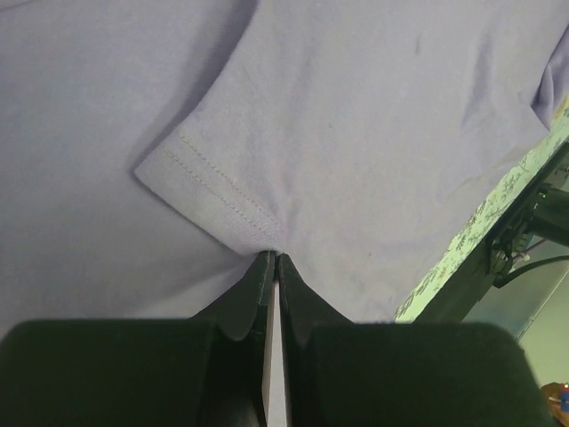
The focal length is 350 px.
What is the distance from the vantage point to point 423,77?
0.21 meters

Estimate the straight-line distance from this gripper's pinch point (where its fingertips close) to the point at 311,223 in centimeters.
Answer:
5.2

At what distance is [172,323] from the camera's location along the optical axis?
3.3cm

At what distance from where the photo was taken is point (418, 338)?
0.106ft

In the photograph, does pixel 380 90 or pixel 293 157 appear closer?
pixel 293 157

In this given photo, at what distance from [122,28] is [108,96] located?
2.1 centimetres

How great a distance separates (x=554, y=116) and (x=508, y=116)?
0.17 metres

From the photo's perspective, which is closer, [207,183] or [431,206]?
[207,183]

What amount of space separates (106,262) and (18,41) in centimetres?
7.6

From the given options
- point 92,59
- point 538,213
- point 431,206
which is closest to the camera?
point 92,59

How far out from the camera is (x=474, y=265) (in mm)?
404

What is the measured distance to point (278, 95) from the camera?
153mm

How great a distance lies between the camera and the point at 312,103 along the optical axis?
0.544ft

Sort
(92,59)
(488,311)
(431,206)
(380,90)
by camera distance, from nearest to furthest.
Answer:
1. (92,59)
2. (380,90)
3. (431,206)
4. (488,311)

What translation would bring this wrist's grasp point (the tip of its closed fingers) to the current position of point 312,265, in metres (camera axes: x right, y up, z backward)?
(0.022, -0.011, -0.060)

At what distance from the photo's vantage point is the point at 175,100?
0.413ft

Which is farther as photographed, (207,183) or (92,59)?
(207,183)

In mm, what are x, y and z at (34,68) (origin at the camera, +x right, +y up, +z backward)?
(-69, 42, -97)

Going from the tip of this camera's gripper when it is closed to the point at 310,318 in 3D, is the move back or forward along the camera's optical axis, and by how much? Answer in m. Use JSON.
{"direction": "back", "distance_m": 0.071}

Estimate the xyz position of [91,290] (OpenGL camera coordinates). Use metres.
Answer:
(-0.072, -0.028, -0.133)

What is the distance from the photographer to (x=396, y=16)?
0.18 metres

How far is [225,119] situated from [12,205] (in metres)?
0.08

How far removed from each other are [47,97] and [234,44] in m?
0.07

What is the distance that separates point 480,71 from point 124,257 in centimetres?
26.2

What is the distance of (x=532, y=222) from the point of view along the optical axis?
0.43 m

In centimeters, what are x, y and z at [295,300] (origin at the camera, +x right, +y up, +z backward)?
(0.5, -2.2, -9.1)

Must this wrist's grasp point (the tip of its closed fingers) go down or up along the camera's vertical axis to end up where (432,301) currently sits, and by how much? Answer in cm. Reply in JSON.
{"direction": "down", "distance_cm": 7.1}
